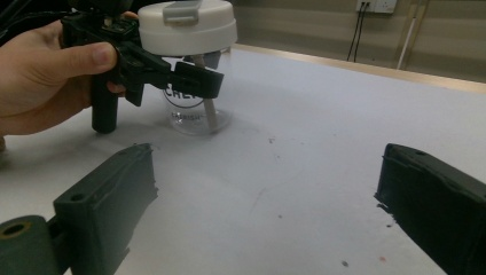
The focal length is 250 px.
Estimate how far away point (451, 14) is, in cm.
107.2
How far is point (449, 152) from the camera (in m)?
0.21
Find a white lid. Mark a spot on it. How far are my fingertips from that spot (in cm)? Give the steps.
Where the fingertips would meet: pixel (262, 156), depth: about 11.2 cm
White lid: pixel (185, 30), depth: about 18.2 cm
Forward = object depth - fingertip depth = 18.2 - 11.2 = 7.0 cm
Right of the fingertips: about -5.1 cm
Down from the fingertips: about -8.8 cm
Total distance = sqrt(forward^2 + right^2 + down^2) = sqrt(7.0^2 + (-5.1)^2 + (-8.8)^2) = 12.3 cm
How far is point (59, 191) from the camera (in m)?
0.19
